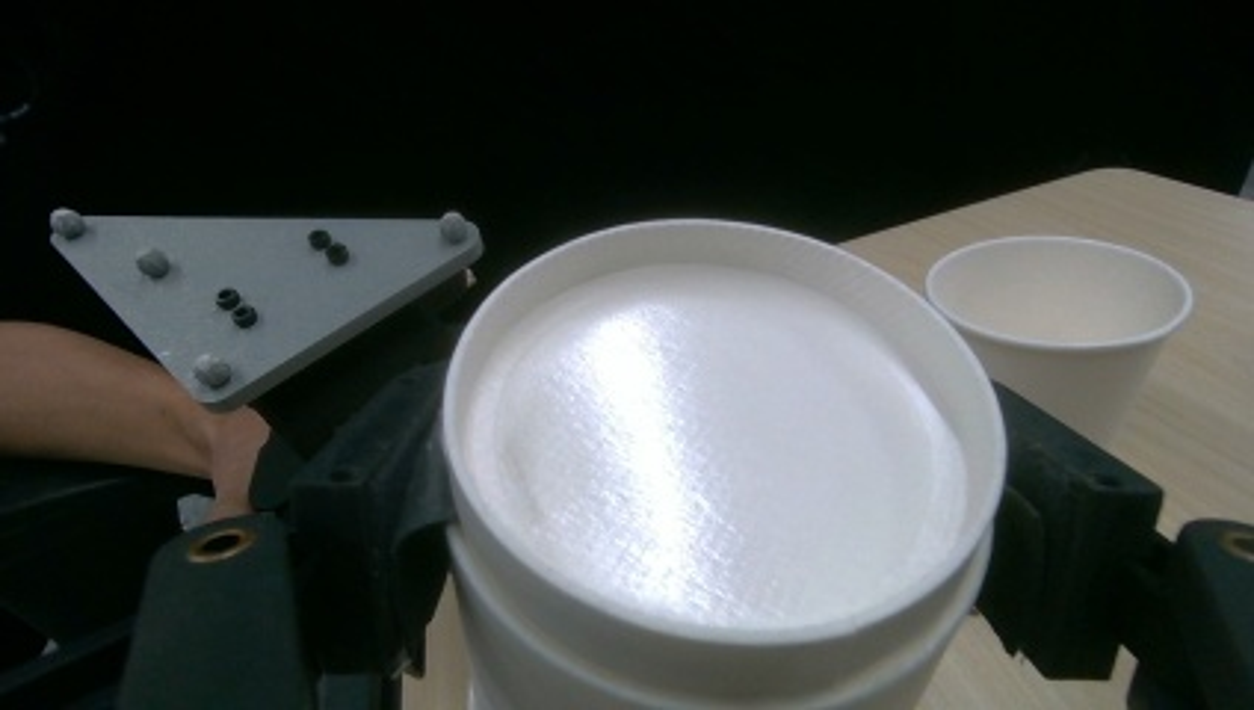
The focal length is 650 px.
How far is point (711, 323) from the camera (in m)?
0.09
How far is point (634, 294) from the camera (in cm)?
9.4
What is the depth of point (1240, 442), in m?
0.28
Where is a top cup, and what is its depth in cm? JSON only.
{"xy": [726, 445], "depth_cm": 7.7}
